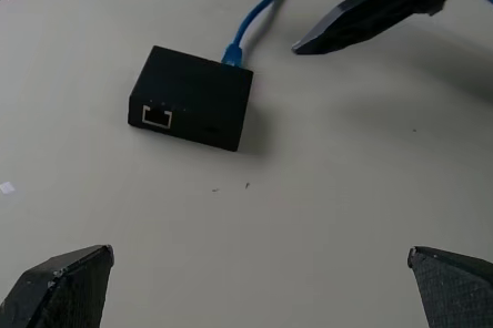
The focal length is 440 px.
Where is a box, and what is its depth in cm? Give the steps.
Location: (193, 95)
Endpoints: (135, 83), (245, 111)
Span in the image = √((245 - 135)² + (111 - 83)²) = 114 px
Actual span ≈ 5.7 cm
Depth = focal length · actual span / span in the image = 440 · 5.7 / 114 = 22.0 cm
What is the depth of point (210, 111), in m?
0.22
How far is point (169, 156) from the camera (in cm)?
22.4
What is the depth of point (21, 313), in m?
0.07
